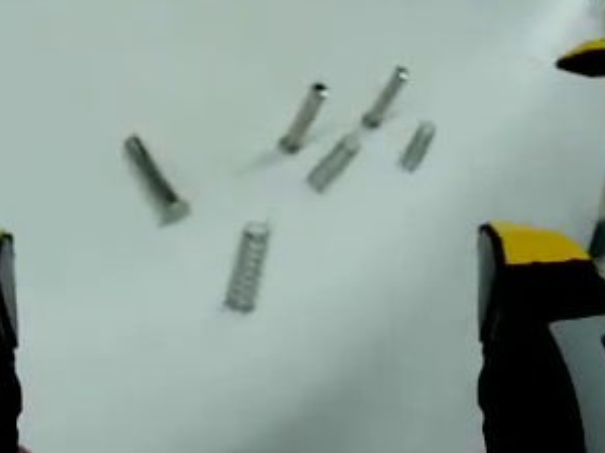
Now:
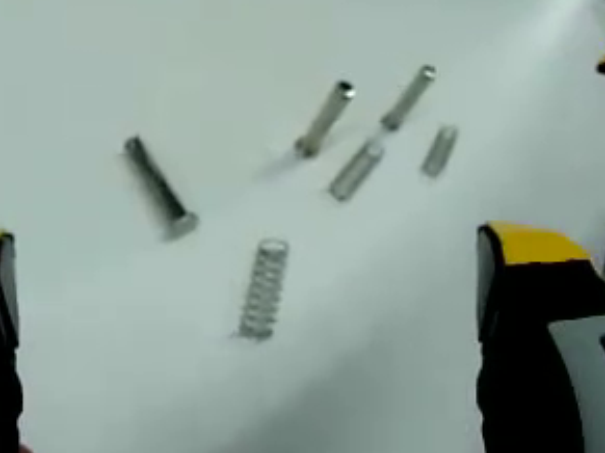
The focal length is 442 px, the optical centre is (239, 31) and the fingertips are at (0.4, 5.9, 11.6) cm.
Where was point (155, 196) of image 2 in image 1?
[151, 187]
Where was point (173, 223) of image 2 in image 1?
[168, 210]
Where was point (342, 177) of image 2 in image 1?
[319, 168]
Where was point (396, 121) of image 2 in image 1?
[375, 120]
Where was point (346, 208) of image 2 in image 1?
[325, 198]
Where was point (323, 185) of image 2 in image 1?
[302, 176]
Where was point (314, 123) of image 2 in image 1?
[296, 122]
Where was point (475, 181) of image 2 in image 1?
[455, 176]
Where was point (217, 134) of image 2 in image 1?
[207, 132]
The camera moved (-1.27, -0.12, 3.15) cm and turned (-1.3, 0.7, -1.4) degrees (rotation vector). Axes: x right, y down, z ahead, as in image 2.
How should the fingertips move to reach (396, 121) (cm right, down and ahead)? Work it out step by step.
Match in image 1: (375, 120)
Lens distortion: small
Without the rotation = (375, 120) rotated by (1.3, -0.7, 1.4) degrees = (366, 113)
Disparity in x = 366 - 396 = -30 px
Pixels from centre = 366 - 239 = 127 px
Depth = (focal length * move right - pixels from centre * move ahead) / disparity = (442 * (-1.27) - 127 * 3.15) / (-30) = (-561.34 - 400.05) / (-30) = -961.39 / (-30) = 32.0 cm
Right of the camera ≈ 12.0 cm
Down from the camera ≈ 7.0 cm
Offset = (right, down, depth) - fingertips = (12.0, 7.0, 32.0) - (0.4, 5.9, 11.6) = (11.6, 1.1, 20.4) cm
Would the fingertips close on that exact spot? no
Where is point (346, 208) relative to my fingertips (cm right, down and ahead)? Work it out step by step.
Match in image 1: (325, 198)
Lens distortion: too large to triangulate
Estimated depth ≈ 24.8 cm
Right of the camera ≈ 6.5 cm
Down from the camera ≈ 10.8 cm
Offset = (right, down, depth) - fingertips = (6.5, 10.8, 24.8) - (0.4, 5.9, 11.6) = (6.1, 4.9, 13.2) cm
Would the fingertips close on that exact spot? no
